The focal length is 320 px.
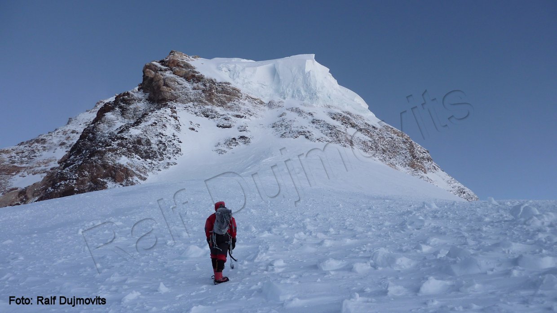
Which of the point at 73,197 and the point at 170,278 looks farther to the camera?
the point at 73,197

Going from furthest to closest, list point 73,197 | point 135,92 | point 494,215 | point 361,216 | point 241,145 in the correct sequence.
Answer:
1. point 135,92
2. point 241,145
3. point 73,197
4. point 361,216
5. point 494,215

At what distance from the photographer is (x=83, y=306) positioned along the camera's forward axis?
16.3 feet

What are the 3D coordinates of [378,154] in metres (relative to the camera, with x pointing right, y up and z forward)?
(14.59, 0.23, 46.22)

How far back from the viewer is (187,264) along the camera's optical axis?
6.85m

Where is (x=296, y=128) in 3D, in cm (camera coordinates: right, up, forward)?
(239, 372, 4262)

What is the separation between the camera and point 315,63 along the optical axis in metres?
67.7

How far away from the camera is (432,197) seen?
18.9 metres

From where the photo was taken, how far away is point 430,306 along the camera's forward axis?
364cm

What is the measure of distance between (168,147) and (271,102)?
86.2 feet

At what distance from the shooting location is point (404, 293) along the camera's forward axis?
4.08 metres

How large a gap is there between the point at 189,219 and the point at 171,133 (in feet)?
95.5

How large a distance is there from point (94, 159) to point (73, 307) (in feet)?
99.2

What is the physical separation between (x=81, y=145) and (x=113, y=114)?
7927 mm

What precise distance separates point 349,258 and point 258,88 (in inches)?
2333

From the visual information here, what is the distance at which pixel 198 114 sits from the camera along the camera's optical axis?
46.8m

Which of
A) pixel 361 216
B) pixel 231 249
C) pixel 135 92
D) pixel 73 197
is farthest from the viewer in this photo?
pixel 135 92

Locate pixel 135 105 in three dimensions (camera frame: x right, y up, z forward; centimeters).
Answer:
(-2220, 800, 4928)

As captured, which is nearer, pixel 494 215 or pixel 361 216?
pixel 494 215

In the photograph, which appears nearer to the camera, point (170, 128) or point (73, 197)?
point (73, 197)

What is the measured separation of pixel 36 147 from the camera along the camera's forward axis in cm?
5616

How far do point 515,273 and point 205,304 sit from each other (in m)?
4.16

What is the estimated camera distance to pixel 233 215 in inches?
467
